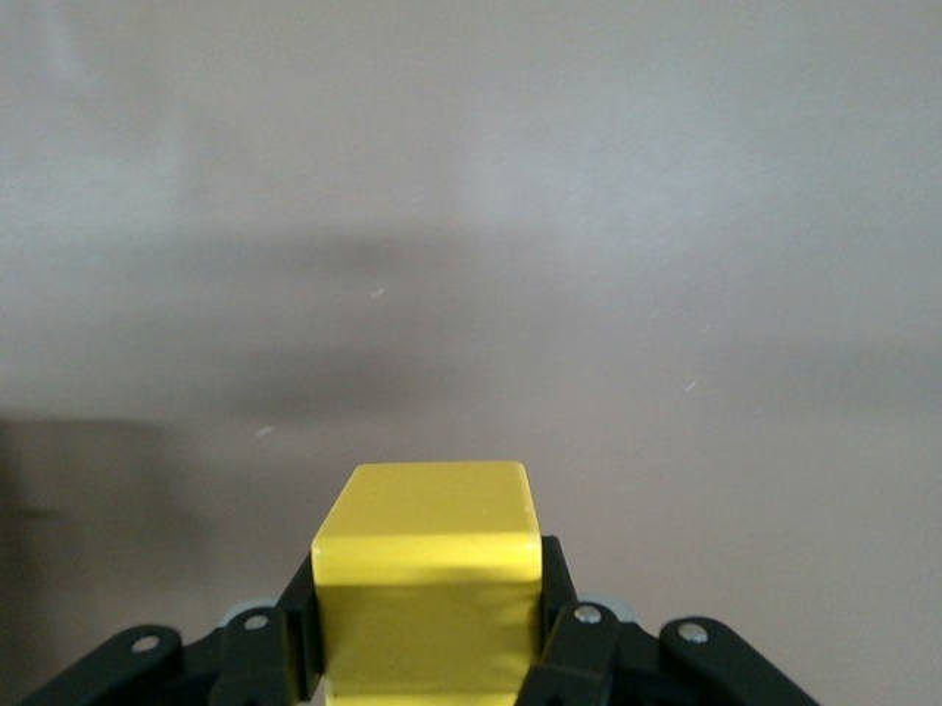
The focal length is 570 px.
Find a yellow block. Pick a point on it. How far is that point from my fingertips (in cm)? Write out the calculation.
Where the fingertips would meet: pixel (437, 562), depth ≈ 16.4 cm
Yellow block: pixel (427, 558), depth ≈ 12.3 cm
Ahead = object depth − fingertip depth = 12.3 − 16.4 = -4.1 cm
Right of the fingertips ≈ 0.1 cm
Down from the fingertips ≈ -1.6 cm
Straight-line distance = √(ahead² + right² + down²) = √((-4.1)² + 0.1² + (-1.6)²) = 4.4 cm
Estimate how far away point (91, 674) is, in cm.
9.7
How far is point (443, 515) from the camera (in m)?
0.135
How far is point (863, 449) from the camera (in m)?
0.458
